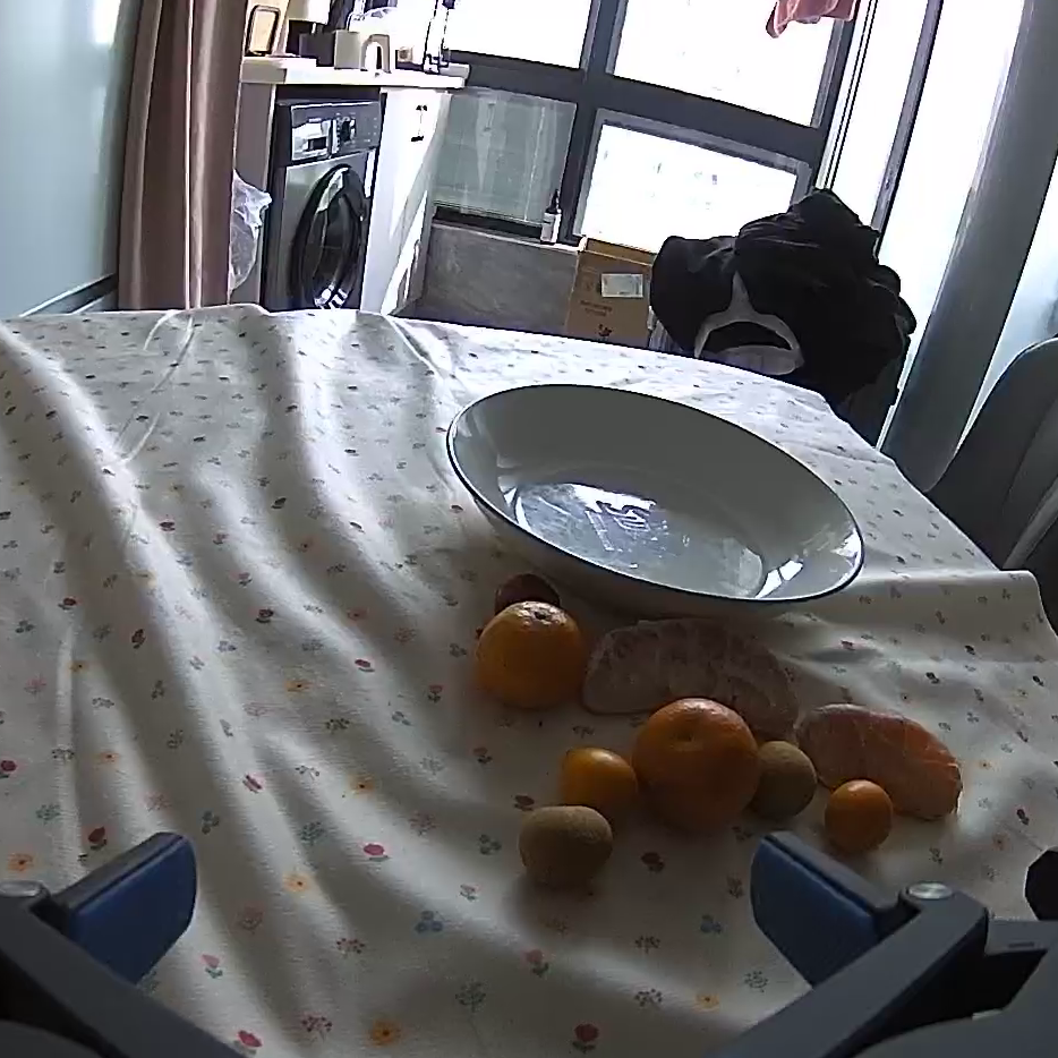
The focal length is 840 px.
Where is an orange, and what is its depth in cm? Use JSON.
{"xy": [697, 750], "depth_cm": 25.7}
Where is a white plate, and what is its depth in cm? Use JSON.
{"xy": [653, 504], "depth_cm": 43.7}
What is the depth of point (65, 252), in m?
1.016
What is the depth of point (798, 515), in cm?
41.9
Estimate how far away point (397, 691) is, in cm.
30.2
